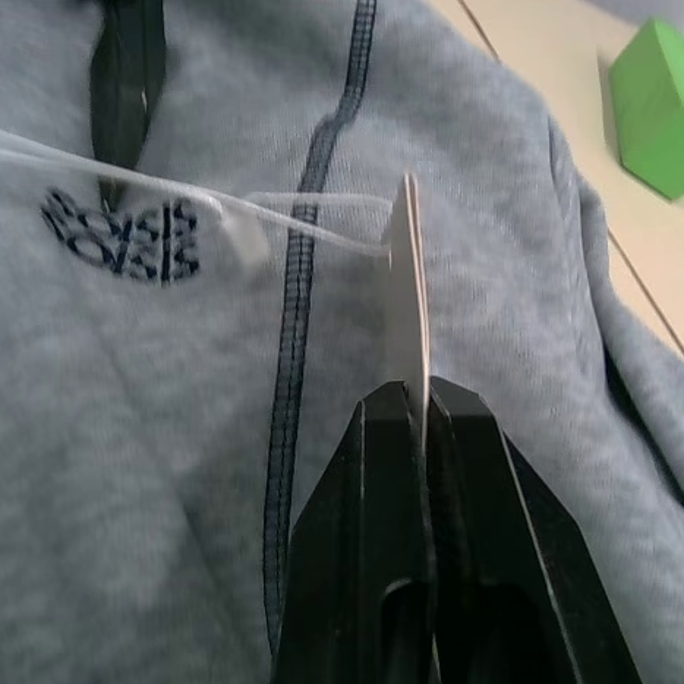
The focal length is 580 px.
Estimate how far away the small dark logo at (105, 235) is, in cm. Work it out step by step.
Real span: about 3.1 cm
Edge pixels: (54, 232), (194, 242)
Apparent span = sqrt((194 - 54)^2 + (242 - 232)^2) = 140 px
Distance from the camera = focal length * real span / apparent span = 580 * 3.1 / 140 = 12.8 cm
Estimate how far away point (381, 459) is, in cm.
7.0
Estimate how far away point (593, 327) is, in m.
0.159
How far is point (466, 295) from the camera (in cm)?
12.6
